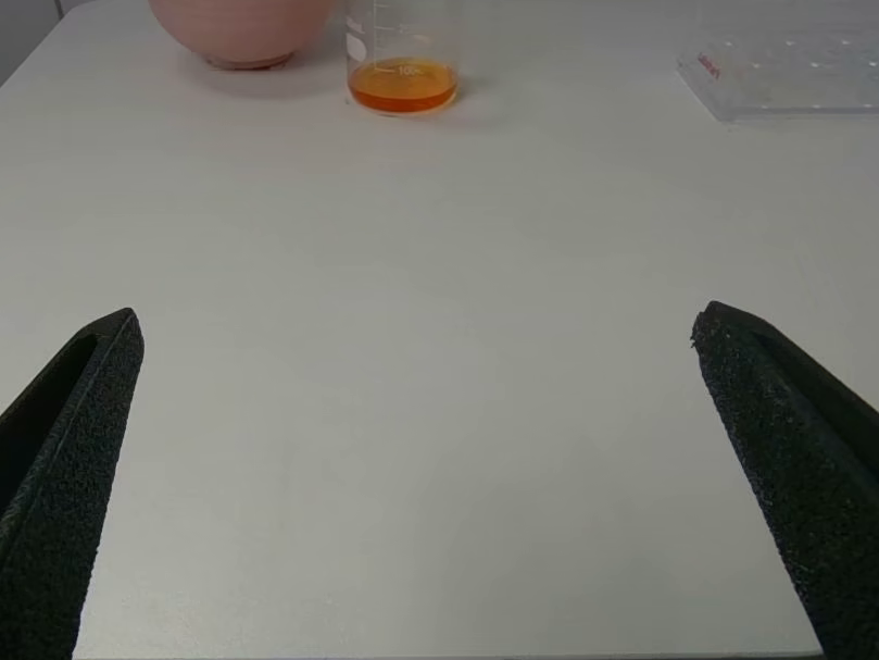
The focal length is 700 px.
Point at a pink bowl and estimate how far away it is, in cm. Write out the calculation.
Position in the image: (246, 12)
Edges: (157, 17), (327, 17)
Apparent span = 327 − 157 = 170 px
Real span ≈ 11.6 cm
Depth = focal length × real span / apparent span = 700 × 11.6 / 170 = 47.8 cm
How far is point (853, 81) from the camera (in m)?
0.465
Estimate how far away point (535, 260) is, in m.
0.344
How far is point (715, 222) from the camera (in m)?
0.365
